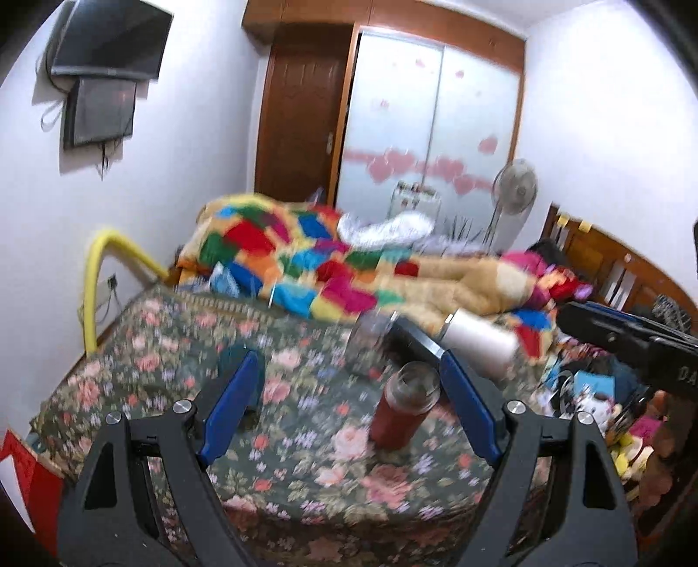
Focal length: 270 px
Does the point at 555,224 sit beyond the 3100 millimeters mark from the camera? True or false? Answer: False.
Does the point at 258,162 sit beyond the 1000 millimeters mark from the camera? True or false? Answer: True.
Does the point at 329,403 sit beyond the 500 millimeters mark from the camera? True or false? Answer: False.
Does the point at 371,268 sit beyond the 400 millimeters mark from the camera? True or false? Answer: True.
